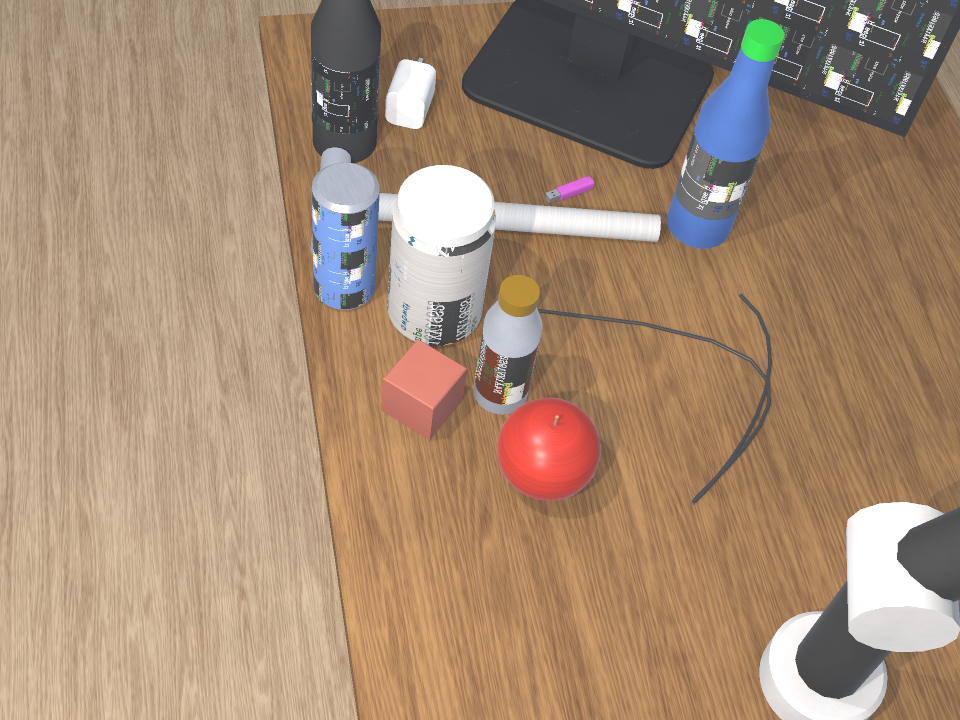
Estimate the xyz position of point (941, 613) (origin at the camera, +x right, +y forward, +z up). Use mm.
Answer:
(275, 796, -151)

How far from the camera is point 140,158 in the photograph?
6.883 feet

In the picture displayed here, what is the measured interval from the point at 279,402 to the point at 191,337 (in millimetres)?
169

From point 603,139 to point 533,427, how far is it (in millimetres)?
380

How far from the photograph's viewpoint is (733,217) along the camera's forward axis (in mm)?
1198

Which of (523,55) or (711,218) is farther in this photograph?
(523,55)

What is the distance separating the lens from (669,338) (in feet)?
3.796

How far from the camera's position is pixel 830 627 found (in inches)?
35.15

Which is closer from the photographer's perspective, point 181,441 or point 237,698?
point 237,698

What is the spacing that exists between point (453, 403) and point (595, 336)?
0.151m

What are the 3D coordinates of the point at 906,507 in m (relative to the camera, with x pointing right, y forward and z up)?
(0.266, 0.832, -0.092)

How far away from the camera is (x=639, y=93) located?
1312mm

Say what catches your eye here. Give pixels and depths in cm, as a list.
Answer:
- bottle (509,346): 101.8 cm

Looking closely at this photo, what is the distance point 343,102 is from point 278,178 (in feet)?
3.123

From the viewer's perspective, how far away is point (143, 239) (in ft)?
6.586

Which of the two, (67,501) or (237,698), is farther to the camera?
(67,501)

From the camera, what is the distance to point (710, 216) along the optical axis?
1.182 metres

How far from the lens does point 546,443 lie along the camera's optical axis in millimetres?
1001
